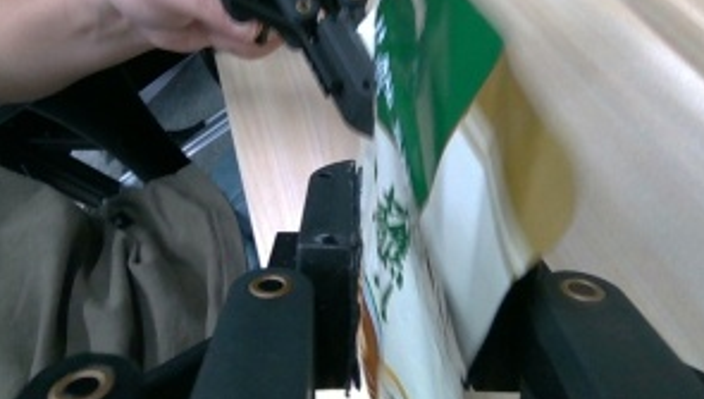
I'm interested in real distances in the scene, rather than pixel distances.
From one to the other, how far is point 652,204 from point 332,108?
0.174m

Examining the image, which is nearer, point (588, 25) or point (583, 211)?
point (583, 211)

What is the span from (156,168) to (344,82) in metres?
0.479

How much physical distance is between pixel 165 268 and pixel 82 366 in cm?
34.5

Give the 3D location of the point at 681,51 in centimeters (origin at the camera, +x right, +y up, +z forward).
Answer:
(13.8, 6.2, 21.5)

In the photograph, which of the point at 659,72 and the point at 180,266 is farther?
the point at 180,266

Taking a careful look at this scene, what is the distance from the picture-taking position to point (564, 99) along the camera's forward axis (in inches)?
9.15

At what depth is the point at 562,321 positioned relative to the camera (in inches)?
2.45

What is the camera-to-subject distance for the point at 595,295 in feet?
0.220

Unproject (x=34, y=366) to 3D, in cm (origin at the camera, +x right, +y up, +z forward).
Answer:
(-18.3, -9.6, 30.0)

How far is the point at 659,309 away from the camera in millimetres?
183

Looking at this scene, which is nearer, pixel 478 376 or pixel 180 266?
pixel 478 376

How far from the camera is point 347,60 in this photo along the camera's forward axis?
17.2 cm

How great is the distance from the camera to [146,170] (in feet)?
1.948

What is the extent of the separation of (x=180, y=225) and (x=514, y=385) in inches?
15.12

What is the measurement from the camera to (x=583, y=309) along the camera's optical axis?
0.064 meters

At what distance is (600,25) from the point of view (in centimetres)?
23.8

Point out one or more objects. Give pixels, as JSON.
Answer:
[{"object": "pouch", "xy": [435, 175]}]
